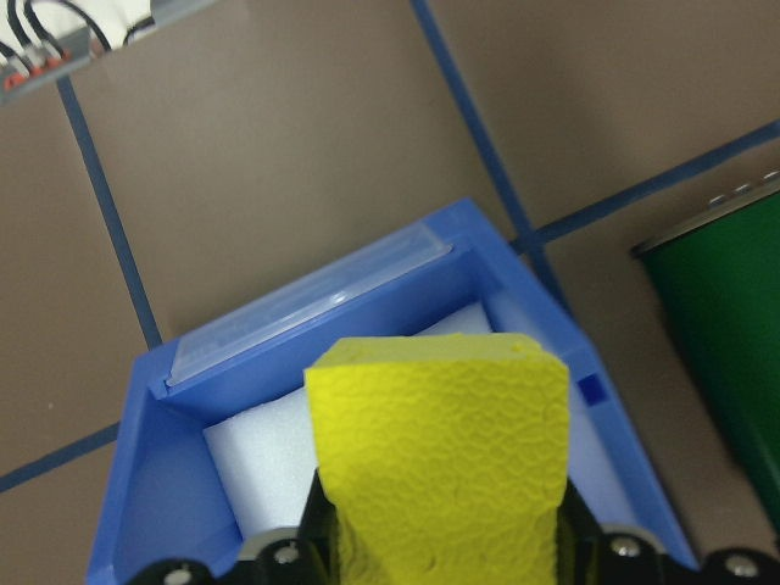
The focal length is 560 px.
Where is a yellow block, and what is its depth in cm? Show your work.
Pixel: (446, 450)
Edge pixels: (316, 459), (568, 459)
Apparent size = 568 - 316 = 252 px
Actual size ≈ 5.6 cm
Distance = focal length · actual size / apparent size = 560 · 5.6 / 252 = 12.4 cm
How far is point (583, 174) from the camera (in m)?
0.347
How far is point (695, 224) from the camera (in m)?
0.266
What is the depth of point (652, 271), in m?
0.274
